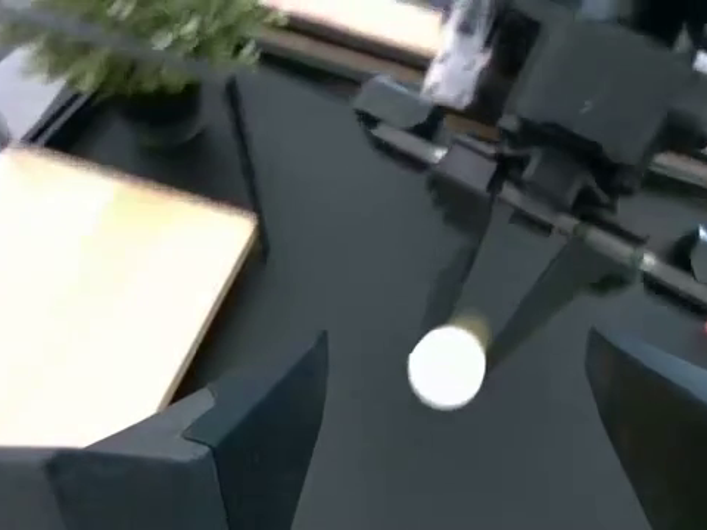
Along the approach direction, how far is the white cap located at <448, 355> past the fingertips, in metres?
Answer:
0.054
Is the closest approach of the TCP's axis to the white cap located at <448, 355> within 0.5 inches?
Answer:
no
